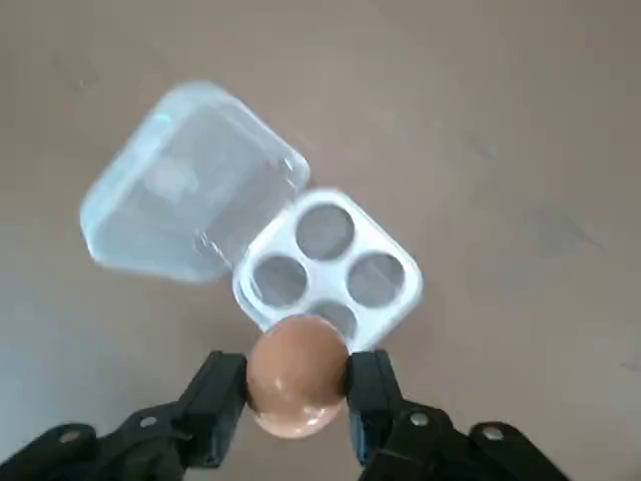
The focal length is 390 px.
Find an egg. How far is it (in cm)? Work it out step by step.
Pixel: (295, 386)
Endpoints: (297, 316), (297, 437)
Span in pixels = 437 - 316 = 121 px
Real span: about 4.1 cm
Depth = focal length * real span / span in pixels = 390 * 4.1 / 121 = 13.2 cm
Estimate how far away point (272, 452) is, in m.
0.316
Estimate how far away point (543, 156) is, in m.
0.272
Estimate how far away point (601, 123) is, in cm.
26.7
